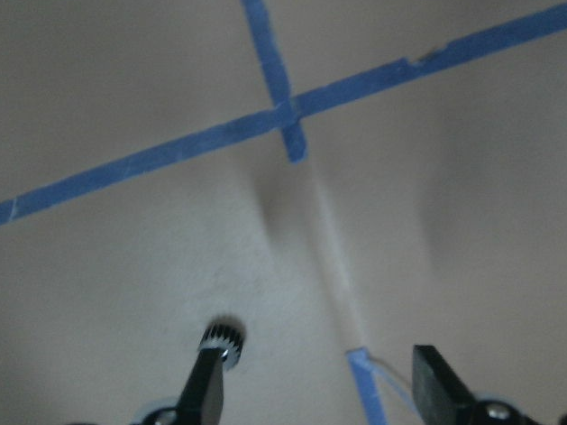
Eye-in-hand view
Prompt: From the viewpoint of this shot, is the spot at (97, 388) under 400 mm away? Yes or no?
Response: Yes.

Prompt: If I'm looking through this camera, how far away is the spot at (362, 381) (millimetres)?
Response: 225 mm.

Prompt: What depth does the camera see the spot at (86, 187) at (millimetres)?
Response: 201 mm.

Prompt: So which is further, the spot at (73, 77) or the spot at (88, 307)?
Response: The spot at (88, 307).

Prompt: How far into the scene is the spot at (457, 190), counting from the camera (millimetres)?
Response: 193 mm.

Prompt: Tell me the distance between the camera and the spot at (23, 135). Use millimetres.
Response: 195 mm.

